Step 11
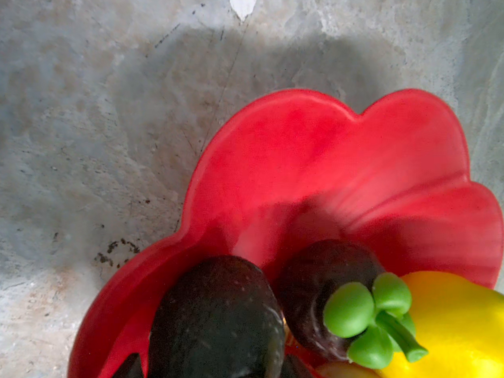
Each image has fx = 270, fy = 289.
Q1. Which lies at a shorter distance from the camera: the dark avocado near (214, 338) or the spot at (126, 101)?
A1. the dark avocado near (214, 338)

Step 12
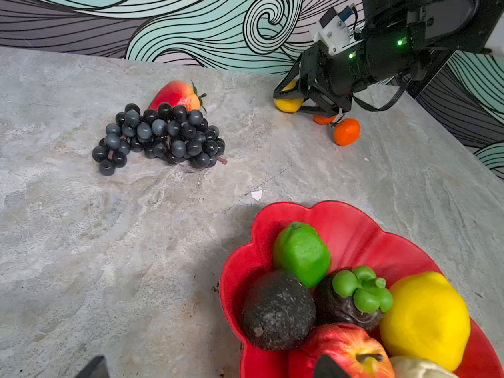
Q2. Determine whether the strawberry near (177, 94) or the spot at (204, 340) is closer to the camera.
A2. the spot at (204, 340)

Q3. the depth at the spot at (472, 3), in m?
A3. ~0.305m

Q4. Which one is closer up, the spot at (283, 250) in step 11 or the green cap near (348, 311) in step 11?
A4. the green cap near (348, 311) in step 11

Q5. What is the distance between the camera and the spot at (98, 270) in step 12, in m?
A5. ~0.231m

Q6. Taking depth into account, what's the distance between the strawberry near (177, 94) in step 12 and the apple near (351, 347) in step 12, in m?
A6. ~0.335m

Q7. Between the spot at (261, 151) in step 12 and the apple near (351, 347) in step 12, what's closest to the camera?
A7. the apple near (351, 347) in step 12

